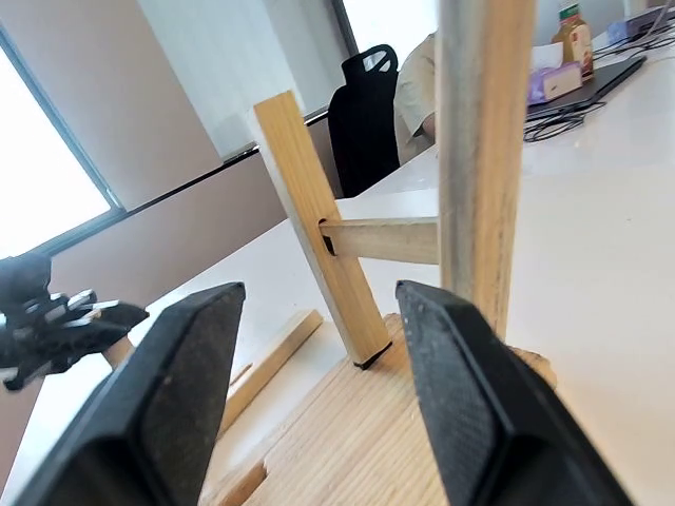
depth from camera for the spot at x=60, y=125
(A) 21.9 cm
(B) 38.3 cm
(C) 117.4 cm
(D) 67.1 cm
(C) 117.4 cm
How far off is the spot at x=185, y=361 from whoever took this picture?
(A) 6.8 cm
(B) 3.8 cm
(A) 6.8 cm
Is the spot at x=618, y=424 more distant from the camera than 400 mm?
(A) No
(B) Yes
(A) No
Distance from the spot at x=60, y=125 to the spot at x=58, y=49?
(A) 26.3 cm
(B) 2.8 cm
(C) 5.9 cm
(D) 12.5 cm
(A) 26.3 cm
